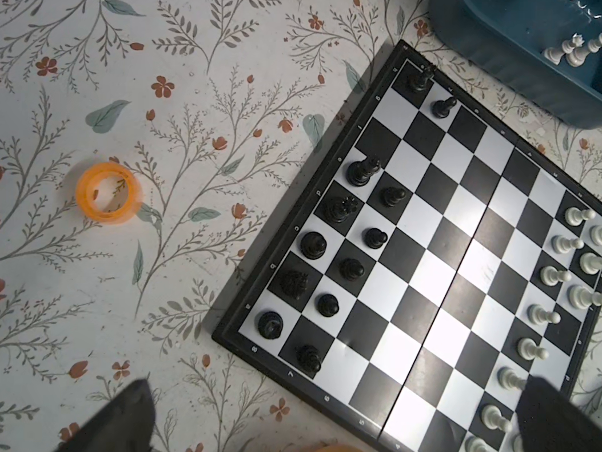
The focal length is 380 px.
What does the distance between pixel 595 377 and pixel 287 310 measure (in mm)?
301

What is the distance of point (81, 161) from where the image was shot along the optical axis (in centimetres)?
29.5

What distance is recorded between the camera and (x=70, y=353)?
0.29m

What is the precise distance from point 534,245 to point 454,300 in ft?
0.31

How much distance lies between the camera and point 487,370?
0.32 meters

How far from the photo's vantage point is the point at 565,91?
316mm

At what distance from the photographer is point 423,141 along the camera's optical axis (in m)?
0.32

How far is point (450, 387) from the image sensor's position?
312 mm

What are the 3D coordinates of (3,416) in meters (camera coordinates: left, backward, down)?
(0.188, -0.279, 0.111)

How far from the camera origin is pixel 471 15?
0.29 meters

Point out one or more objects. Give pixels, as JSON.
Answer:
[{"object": "orange tape ring", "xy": [108, 192]}]

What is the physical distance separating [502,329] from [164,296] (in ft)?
0.89

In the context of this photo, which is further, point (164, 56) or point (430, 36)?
point (430, 36)

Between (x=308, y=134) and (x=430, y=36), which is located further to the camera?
(x=430, y=36)

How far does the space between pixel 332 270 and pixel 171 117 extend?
0.17 m

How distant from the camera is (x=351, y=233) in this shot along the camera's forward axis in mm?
308

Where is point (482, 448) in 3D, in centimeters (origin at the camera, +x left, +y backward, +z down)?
(-14.0, -30.1, 15.7)

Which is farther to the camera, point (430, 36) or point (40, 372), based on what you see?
point (430, 36)
